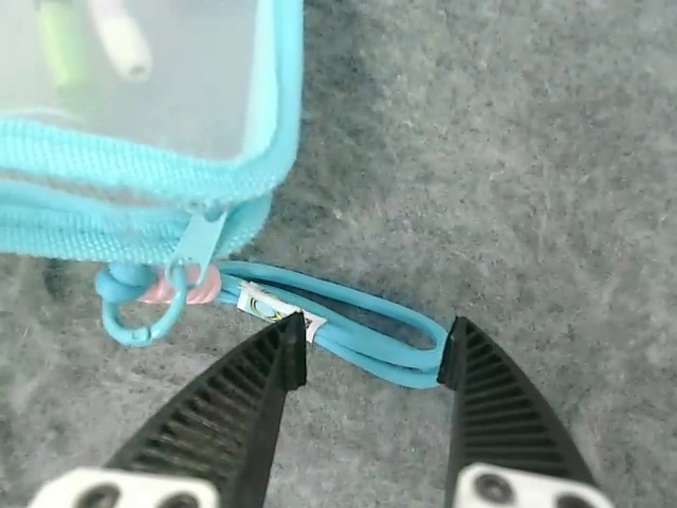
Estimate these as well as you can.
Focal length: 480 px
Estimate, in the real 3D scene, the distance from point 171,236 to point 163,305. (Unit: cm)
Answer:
5.2
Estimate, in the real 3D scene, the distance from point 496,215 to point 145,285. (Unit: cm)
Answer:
12.6
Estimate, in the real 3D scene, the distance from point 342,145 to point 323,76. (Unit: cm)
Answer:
2.8
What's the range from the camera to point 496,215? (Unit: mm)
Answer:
183
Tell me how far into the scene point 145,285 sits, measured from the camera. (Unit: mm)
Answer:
134
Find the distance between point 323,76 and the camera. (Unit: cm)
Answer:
18.6
